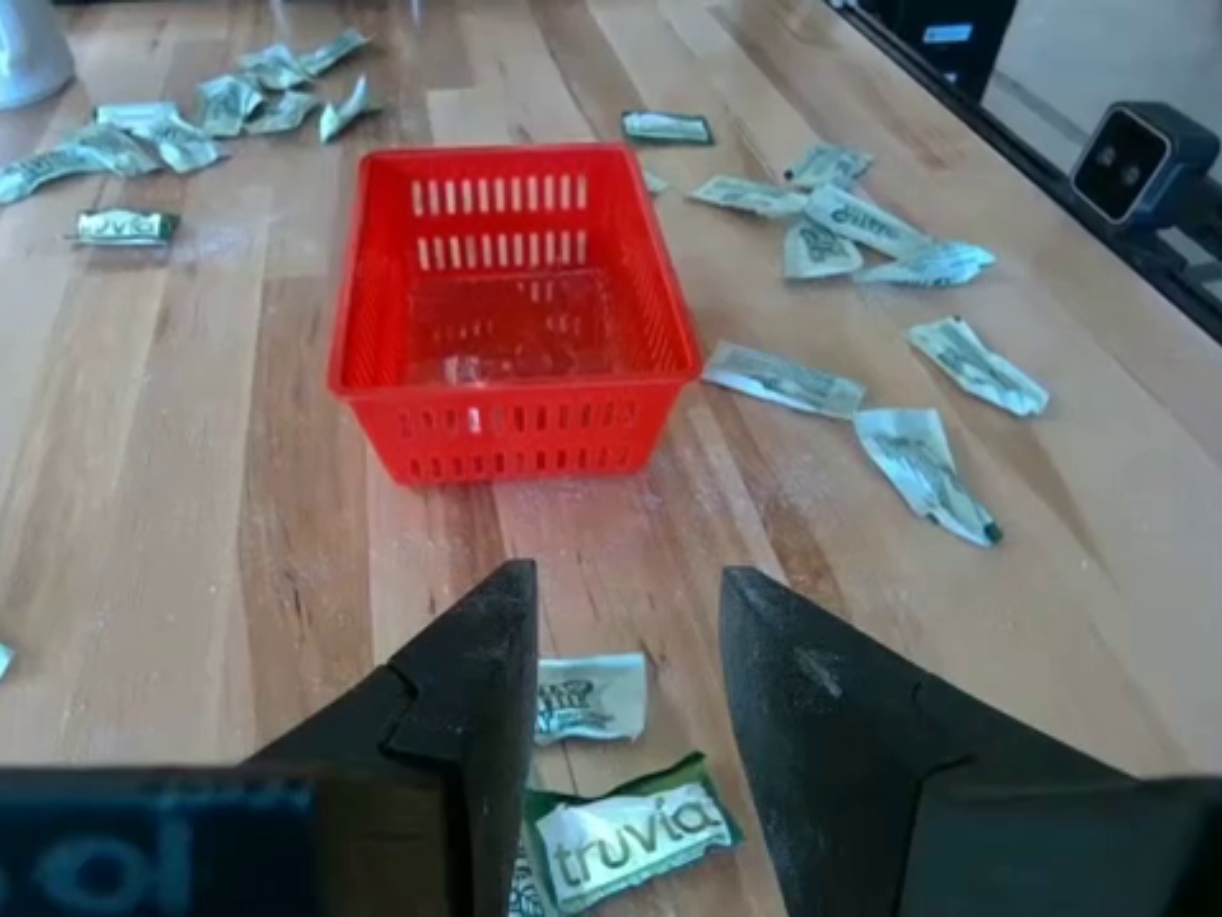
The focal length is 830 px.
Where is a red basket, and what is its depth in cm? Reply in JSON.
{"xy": [449, 314], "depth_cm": 35.8}
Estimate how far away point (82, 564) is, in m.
0.269
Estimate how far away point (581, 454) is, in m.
0.281
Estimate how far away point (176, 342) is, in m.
0.348
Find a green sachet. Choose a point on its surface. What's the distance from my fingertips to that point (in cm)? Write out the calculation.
Where the fingertips would meet: at (643, 611), depth: about 11.0 cm
Green sachet: at (614, 839), depth: about 20.3 cm
Forward = object depth - fingertip depth = 20.3 - 11.0 = 9.3 cm
Right of the fingertips: about 0.2 cm
Down from the fingertips: about 7.3 cm
Distance = sqrt(forward^2 + right^2 + down^2) = sqrt(9.3^2 + 0.2^2 + 7.3^2) = 11.8 cm
